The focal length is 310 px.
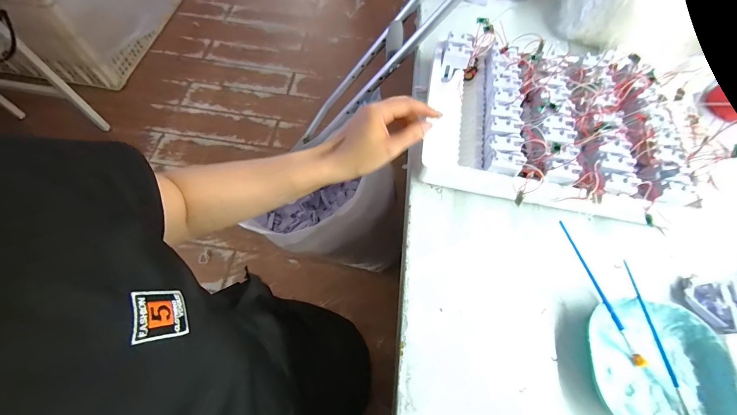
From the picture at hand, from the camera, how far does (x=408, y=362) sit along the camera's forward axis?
31.8cm

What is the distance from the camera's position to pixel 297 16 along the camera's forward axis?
176.2 cm

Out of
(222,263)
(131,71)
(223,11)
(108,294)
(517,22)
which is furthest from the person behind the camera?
(223,11)

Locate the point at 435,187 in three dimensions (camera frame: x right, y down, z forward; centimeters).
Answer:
(8.8, -2.6, 41.0)

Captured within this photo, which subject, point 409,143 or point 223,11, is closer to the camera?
point 409,143

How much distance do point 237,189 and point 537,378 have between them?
0.382 metres

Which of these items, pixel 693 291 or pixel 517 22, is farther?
pixel 517 22

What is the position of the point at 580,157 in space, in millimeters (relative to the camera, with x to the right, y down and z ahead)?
(253, -59, 374)

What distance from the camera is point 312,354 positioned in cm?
48.4

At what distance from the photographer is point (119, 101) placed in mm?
1443

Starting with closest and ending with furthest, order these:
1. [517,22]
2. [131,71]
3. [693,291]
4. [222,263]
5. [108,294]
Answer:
[108,294]
[693,291]
[517,22]
[222,263]
[131,71]

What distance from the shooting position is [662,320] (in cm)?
34.1

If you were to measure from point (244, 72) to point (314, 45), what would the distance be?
0.413m

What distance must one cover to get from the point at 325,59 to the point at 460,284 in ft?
5.474

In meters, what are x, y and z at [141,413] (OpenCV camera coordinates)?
(-0.129, 0.117, 0.178)

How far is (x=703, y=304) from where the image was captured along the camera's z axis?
345 millimetres

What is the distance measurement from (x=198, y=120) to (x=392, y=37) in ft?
3.655

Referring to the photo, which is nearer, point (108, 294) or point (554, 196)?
point (108, 294)

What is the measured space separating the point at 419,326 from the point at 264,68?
1.587 metres

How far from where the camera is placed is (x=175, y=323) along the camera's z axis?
0.699 ft

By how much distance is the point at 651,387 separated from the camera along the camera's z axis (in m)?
0.313

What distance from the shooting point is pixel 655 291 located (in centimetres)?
37.4

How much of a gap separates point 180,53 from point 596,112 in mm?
1834
